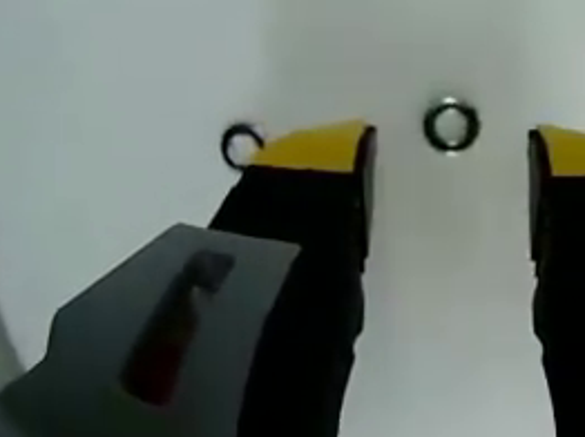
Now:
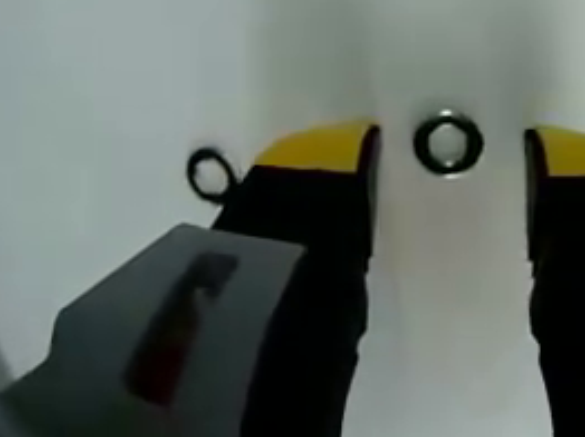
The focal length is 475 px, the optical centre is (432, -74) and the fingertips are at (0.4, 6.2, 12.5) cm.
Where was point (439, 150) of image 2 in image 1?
[443, 131]
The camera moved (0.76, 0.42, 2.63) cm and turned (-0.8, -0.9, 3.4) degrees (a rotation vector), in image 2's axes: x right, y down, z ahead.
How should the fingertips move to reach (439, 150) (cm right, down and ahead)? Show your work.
In image 1: (443, 131)
Lens distortion: significant, but it mostly cancels in the depth
Corrected for the turn = (443, 131) rotated by (0.8, 0.9, -3.4) degrees = (462, 122)
Shift in y = 122 − 150 = -28 px
Pixels from centre = 122 − (-74) = 196 px
Depth = (focal length × move down − pixels from centre × move ahead) ÷ shift = (475 × 0.42 − 196 × 2.63) ÷ (-28) = (199.5 − 515.48) ÷ (-28) = -315.98 ÷ (-28) = 11.3 cm
Right of the camera ≈ 0.2 cm
Down from the camera ≈ 5.8 cm
Offset = (right, down, depth) − fingertips = (0.2, 5.8, 11.3) − (0.4, 6.2, 12.5) = (-0.2, -0.4, -1.2) cm
Between the fingers? yes
